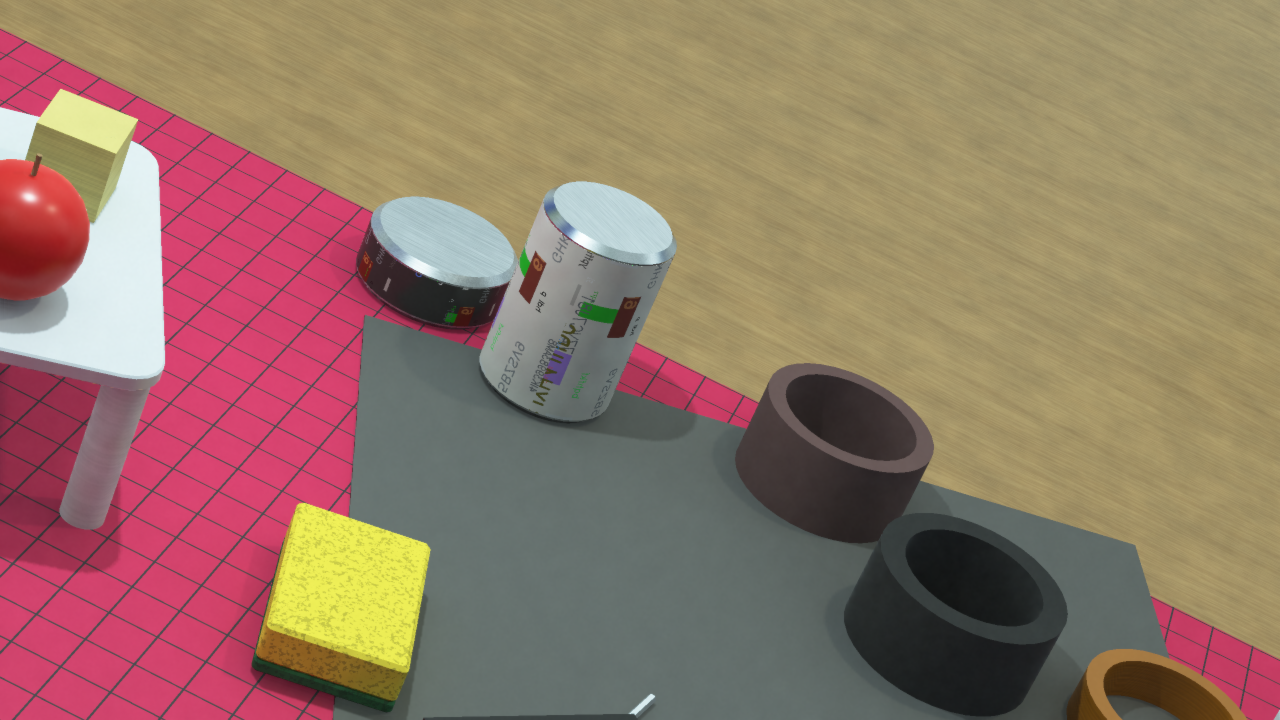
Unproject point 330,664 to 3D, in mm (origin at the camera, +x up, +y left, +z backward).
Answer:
(-134, 136, -1327)

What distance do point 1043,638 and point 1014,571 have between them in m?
0.062

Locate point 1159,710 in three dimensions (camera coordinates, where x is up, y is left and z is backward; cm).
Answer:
(-18.3, -27.2, -157.8)

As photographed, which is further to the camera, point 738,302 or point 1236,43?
point 1236,43

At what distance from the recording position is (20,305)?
1333 millimetres

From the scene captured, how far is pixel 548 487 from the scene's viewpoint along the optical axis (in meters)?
1.540

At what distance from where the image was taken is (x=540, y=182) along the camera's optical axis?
127.15 inches

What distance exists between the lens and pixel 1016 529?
1.679 metres

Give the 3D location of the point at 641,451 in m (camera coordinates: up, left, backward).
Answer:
(-0.049, -0.001, -1.602)

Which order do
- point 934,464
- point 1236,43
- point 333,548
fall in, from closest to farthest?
point 333,548
point 934,464
point 1236,43

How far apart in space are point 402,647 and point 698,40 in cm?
241.7

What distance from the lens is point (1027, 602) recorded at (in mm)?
1547

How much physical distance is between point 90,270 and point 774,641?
1.265 ft

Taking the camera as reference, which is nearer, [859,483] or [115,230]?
[115,230]

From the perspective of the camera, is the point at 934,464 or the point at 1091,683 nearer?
the point at 1091,683

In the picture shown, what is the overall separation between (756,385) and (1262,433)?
66.7 cm

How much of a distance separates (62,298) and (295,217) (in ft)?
1.108

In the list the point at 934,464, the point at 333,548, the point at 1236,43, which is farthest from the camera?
the point at 1236,43

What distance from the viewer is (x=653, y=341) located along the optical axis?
119.44 inches

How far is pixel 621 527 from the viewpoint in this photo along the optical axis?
1.534 m

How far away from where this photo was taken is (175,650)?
132.5 centimetres

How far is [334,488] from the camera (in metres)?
1.473

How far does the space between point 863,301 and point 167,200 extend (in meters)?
1.710
